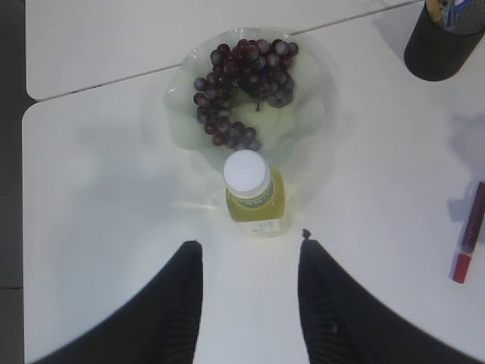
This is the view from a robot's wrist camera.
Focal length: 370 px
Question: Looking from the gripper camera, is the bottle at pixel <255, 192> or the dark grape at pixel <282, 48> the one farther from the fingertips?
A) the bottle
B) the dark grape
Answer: B) the dark grape

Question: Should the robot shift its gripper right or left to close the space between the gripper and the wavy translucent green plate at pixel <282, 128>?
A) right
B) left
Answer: A) right

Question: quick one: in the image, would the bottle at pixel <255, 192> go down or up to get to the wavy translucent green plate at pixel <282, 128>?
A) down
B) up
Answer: B) up

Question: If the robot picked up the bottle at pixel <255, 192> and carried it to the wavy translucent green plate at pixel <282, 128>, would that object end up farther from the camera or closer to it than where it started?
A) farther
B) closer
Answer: A) farther

